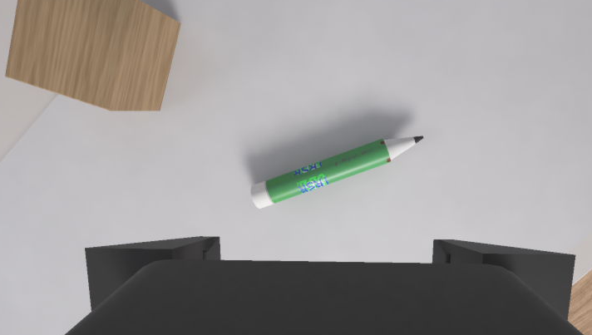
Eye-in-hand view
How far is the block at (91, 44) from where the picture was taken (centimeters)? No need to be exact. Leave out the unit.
20
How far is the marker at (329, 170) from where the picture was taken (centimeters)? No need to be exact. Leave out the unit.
24
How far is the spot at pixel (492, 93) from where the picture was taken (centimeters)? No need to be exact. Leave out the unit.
24
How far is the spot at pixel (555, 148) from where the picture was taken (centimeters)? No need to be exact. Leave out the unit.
24
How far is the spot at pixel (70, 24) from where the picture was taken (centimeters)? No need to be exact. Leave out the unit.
20
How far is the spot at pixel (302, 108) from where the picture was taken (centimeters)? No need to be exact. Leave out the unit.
25
